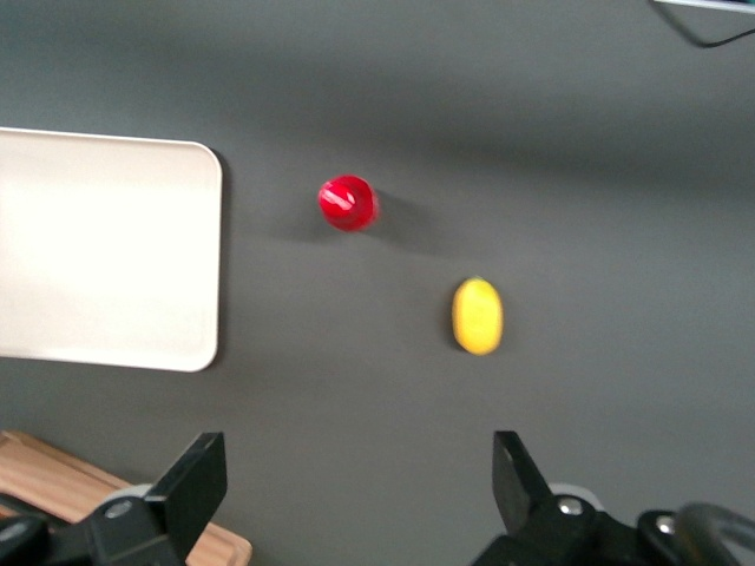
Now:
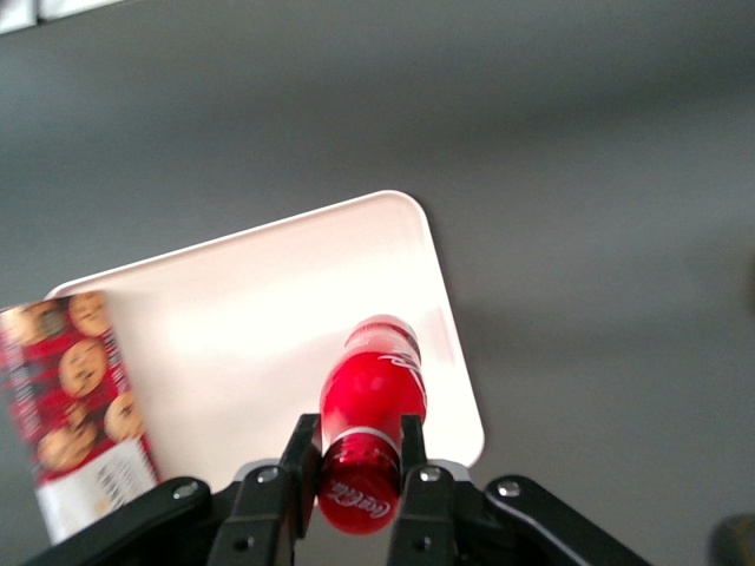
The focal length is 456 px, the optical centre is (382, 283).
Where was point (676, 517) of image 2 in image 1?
[332, 457]
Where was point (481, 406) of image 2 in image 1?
[218, 330]
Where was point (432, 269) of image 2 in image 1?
[212, 218]
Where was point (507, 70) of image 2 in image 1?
[312, 94]
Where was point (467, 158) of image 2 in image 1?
[263, 147]
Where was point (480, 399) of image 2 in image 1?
[219, 325]
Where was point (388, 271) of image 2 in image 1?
[181, 208]
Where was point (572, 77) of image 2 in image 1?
[355, 117]
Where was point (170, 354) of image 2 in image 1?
out of view
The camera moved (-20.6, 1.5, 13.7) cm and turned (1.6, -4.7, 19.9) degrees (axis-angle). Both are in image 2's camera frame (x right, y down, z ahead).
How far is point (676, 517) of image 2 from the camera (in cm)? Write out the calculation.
In image 1: (332, 457)
Lens distortion: small
With the camera's turn undone = (332, 457) rotated by (-1.6, 4.7, -19.9) degrees = (433, 472)
Disparity in x = 433 − 676 = -243 px
Pixels from centre = 433 − 382 = 51 px
Depth = (focal length × move right − pixels from centre × move ahead) / disparity = (456 × (-20.6) − 51 × 13.7) / (-243) = (-9393.6 − 698.7) / (-243) = -10092.3 / (-243) = 41.5 cm
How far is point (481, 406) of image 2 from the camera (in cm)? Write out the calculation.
In image 1: (218, 330)
Lens distortion: small
With the camera's turn undone = (218, 330) rotated by (-1.6, 4.7, -19.9) degrees = (285, 387)
Disparity in x = 285 − 481 = -196 px
Pixels from centre = 285 − 382 = -97 px
Depth = (focal length × move right − pixels from centre × move ahead) / disparity = (456 × (-20.6) − (-97) × 13.7) / (-196) = (-9393.6 − (-1328.9)) / (-196) = -8064.7 / (-196) = 41.1 cm
